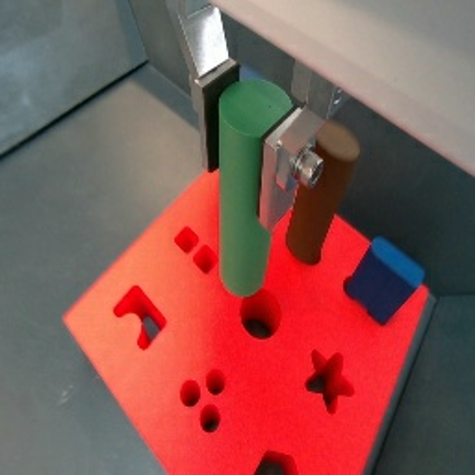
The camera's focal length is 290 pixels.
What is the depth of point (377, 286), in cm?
23.0
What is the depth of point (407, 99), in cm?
6.4
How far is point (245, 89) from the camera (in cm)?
13.9
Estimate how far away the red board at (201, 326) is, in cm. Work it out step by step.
Real span ≈ 25.1 cm
Edge pixels: (94, 287), (390, 396)
Apparent span = √((390 - 94)² + (396 - 287)²) = 315 px
Distance from the camera = focal length · real span / apparent span = 290 · 25.1 / 315 = 23.1 cm
